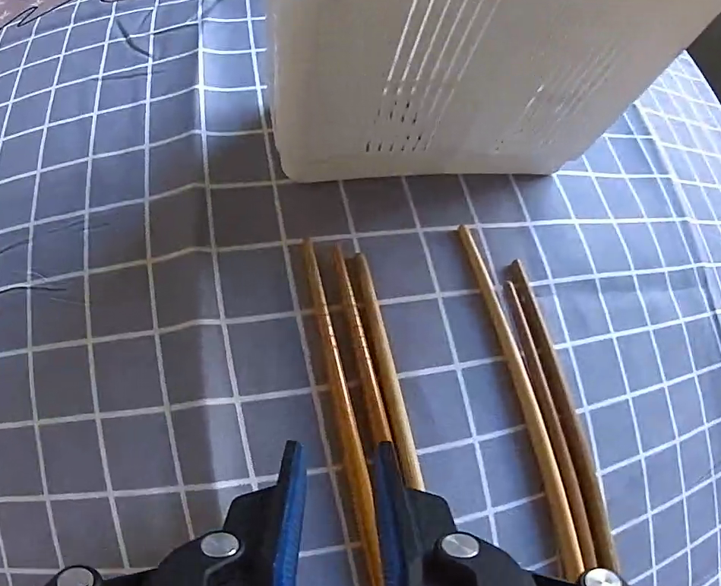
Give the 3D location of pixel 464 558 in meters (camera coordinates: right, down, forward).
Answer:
(0.019, 0.045, 0.070)

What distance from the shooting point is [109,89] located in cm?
18.6

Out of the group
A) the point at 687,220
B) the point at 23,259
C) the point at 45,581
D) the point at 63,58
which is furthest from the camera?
the point at 687,220

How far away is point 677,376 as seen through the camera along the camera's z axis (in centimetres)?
18.5

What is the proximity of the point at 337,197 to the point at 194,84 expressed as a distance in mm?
90

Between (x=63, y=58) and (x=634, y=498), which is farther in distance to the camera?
(x=63, y=58)

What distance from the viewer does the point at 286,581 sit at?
0.071 metres

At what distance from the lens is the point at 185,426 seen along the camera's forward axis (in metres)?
0.143

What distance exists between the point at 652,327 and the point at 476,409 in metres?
0.104

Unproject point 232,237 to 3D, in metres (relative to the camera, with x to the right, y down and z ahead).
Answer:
(-0.047, -0.021, 0.169)

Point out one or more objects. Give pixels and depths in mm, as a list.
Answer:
- counter [37, 317]: 146 mm
- white utensil holder [455, 36]: 114 mm

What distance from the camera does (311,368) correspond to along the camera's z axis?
6.19 inches

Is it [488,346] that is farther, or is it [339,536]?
[488,346]

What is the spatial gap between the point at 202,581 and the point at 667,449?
20.1 cm

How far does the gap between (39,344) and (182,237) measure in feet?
0.224

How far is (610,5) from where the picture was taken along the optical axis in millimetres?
101

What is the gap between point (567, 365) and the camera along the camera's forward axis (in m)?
0.175

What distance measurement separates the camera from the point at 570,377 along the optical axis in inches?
6.85
